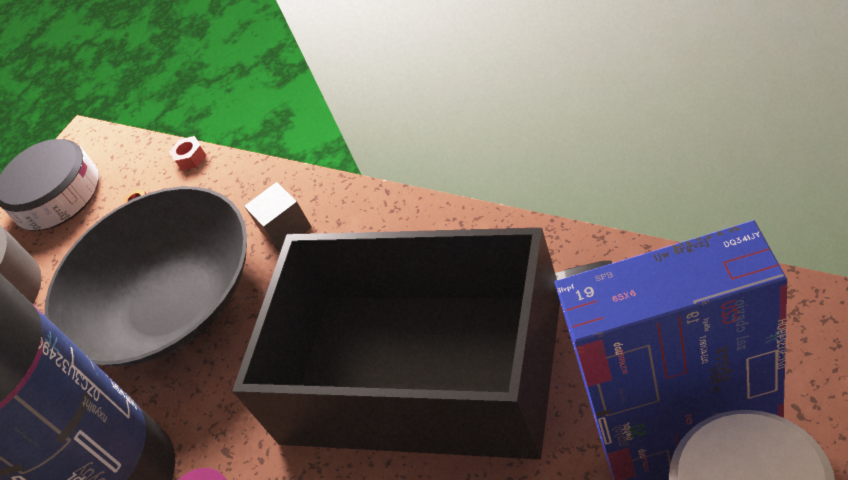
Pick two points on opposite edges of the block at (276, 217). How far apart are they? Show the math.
True span ≈ 3.5 cm
Opposite edges: (260, 230), (297, 202)
Span in the image = √((297 − 260)² + (230 − 202)²) = 46 px
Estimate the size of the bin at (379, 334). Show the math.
True span ≈ 18.8 cm
Opposite edges: (254, 327), (554, 344)
Span in the image = √((554 − 254)² + (344 − 327)²) = 300 px
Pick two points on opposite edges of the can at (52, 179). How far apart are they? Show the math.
True span ≈ 8.1 cm
Opposite edges: (9, 214), (85, 154)
Span in the image = √((85 − 9)² + (214 − 154)²) = 97 px
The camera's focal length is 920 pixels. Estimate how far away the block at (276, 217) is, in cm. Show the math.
Distance from the camera = focal length × true span / span in the image = 920 × 3.5 / 46 = 70.0 cm
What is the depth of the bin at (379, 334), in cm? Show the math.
Distance from the camera = focal length × true span / span in the image = 920 × 18.8 / 300 = 57.7 cm
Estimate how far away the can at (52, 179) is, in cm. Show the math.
Distance from the camera = focal length × true span / span in the image = 920 × 8.1 / 97 = 76.8 cm
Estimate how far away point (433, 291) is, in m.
0.635
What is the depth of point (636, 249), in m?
0.623
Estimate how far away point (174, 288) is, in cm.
71.7
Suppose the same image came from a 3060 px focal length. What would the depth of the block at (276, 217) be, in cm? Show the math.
Distance from the camera = focal length × true span / span in the image = 3060 × 3.5 / 46 = 232.8 cm
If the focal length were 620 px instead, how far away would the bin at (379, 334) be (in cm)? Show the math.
Distance from the camera = focal length × true span / span in the image = 620 × 18.8 / 300 = 38.9 cm
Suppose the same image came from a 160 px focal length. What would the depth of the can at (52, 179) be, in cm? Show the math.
Distance from the camera = focal length × true span / span in the image = 160 × 8.1 / 97 = 13.4 cm
